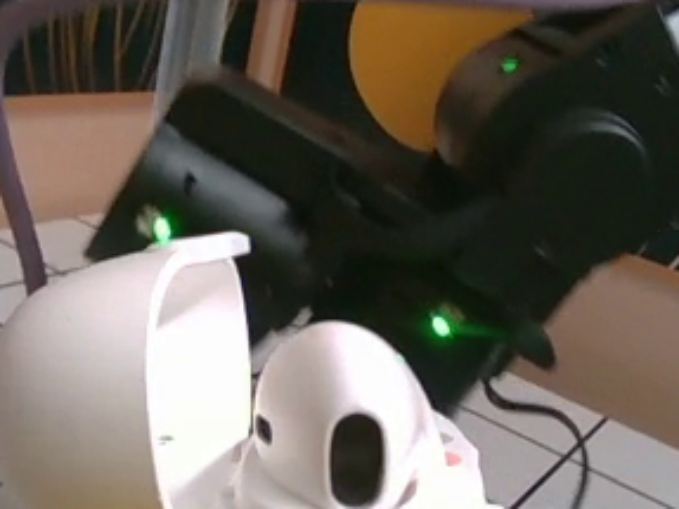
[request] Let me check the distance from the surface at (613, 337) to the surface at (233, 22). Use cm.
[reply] The distance is about 46.9 cm.
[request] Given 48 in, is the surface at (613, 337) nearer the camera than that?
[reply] yes
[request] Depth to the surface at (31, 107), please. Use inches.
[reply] That's 32.0 in.
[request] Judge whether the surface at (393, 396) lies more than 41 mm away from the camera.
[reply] yes
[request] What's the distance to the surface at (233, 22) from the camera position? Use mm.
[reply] The depth is 927 mm.
